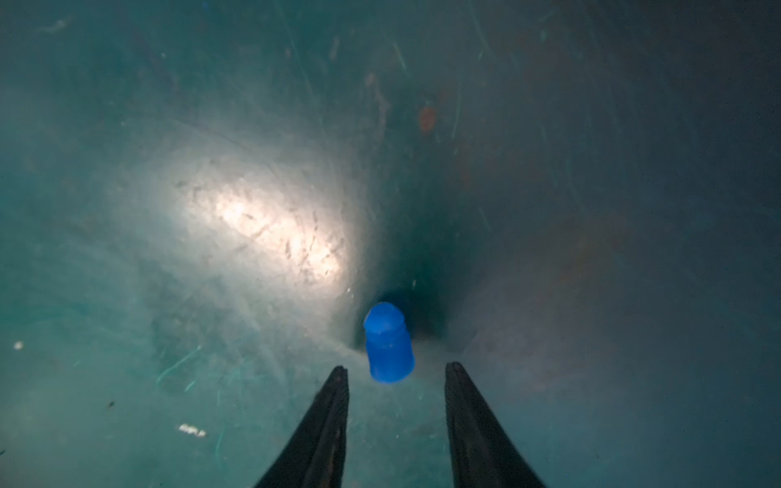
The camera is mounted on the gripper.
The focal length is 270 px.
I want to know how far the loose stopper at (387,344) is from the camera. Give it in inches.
around 3.5in
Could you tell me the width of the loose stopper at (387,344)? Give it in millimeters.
around 15mm
